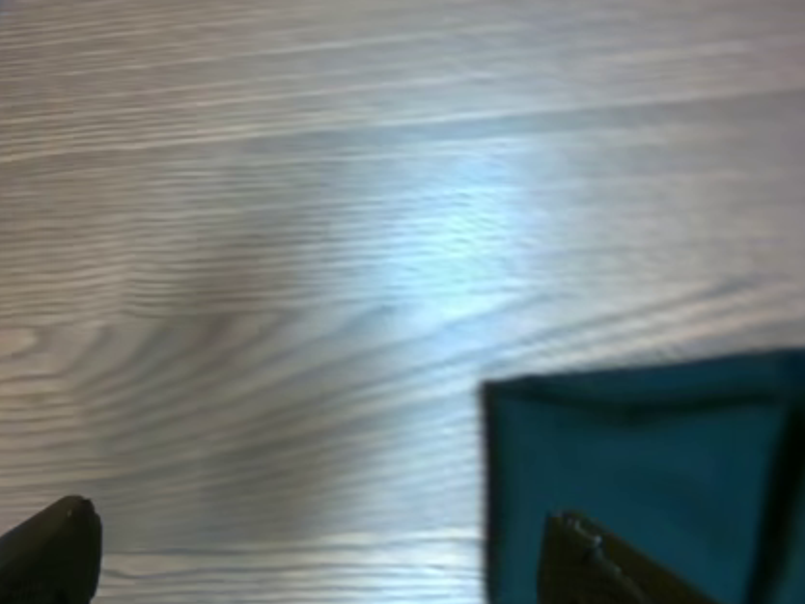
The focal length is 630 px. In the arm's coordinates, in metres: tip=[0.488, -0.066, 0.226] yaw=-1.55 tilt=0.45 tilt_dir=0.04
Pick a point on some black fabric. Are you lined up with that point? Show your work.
Black fabric: pixel (748, 462)
Where the gripper would land: (323, 372)
Gap right in the image ≈ 0.220 m
Gap up in the image ≈ -0.044 m
Image right, in the arm's axes = (cos(yaw), sin(yaw)) = (cos(-1.55), sin(-1.55)) = (0.021, -1.000)
Image up, in the arm's axes = (-sin(yaw), cos(yaw)) = (1.000, 0.021)
Move = gap right · image right + gap up · image up = 0.220 · (0.021, -1.000) + (-0.044) · (1.000, 0.021) = (-0.039, -0.221) m
Goal = tip + move = (0.488, -0.066) + (-0.039, -0.221) = (0.449, -0.287) m
Length of the move = √((-0.039)² + (-0.221)²) = 0.224 m
Lined up (within 0.02 m)? 0.224 ≥ 0.02, so no
